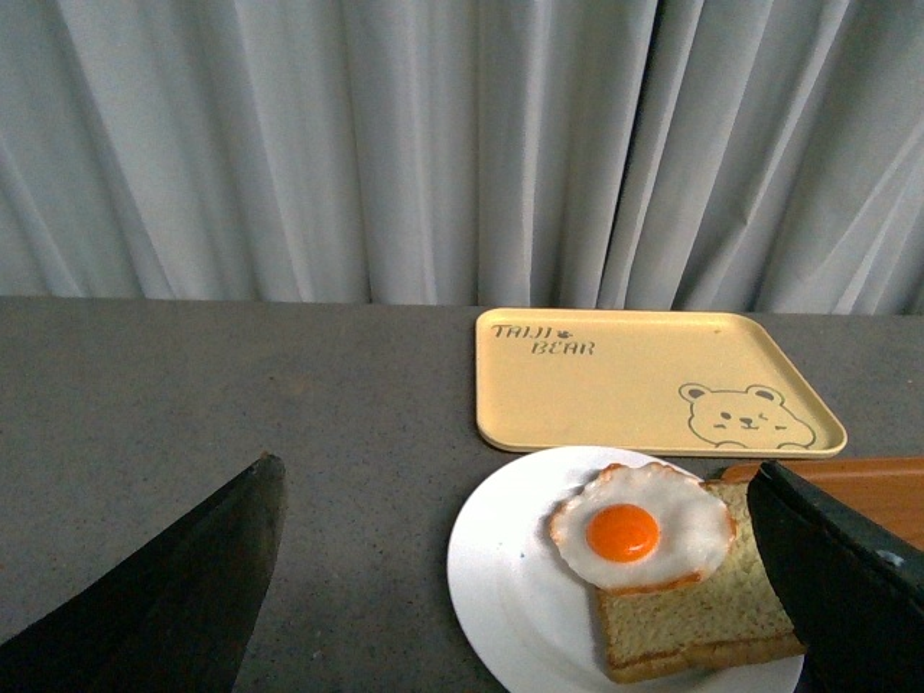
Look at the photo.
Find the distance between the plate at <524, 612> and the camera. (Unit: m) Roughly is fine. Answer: About 0.34 meters from the camera.
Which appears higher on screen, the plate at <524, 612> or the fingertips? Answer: In the picture, the fingertips appear higher than the plate at <524, 612>.
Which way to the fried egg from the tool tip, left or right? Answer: I'm going with right.
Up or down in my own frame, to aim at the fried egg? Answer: Shift down, then it points at the fried egg.
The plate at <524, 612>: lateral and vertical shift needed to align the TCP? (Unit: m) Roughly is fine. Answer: Move 0.03 meters right and 0.23 meters down.
